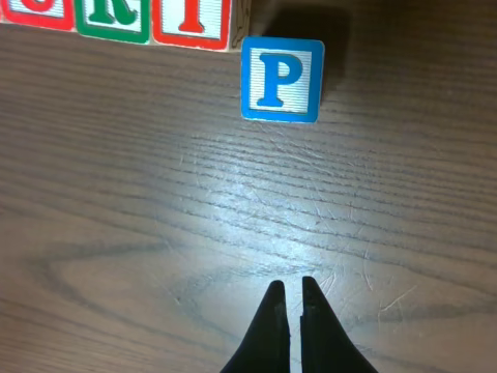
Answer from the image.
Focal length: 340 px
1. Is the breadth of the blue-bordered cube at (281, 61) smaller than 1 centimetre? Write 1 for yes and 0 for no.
0
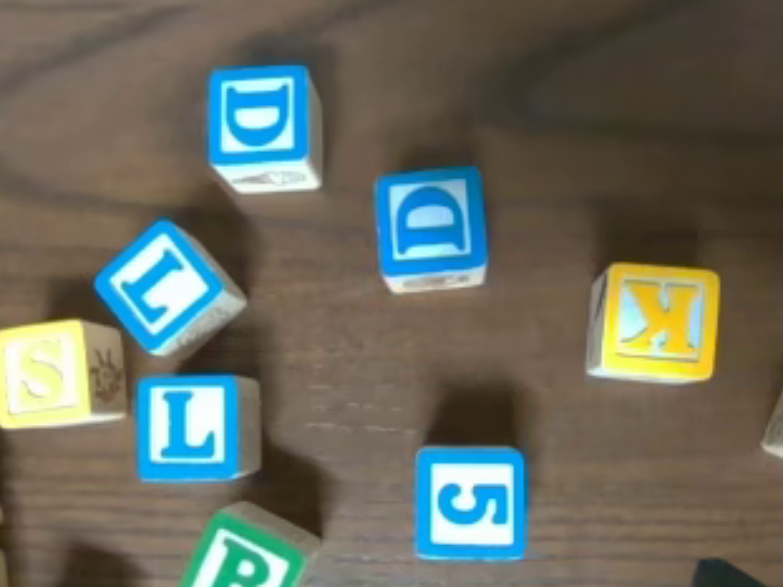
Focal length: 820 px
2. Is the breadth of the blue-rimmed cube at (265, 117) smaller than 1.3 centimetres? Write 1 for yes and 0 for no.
0
